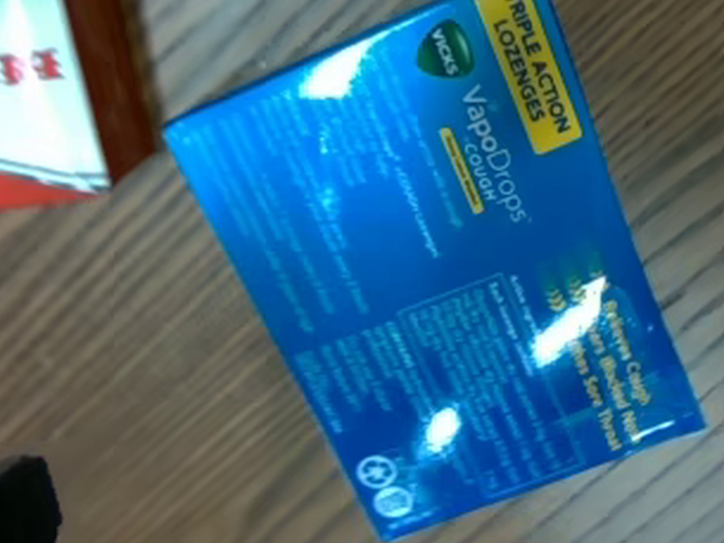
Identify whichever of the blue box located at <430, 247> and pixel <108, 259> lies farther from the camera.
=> Pixel <108, 259> is the more distant one.
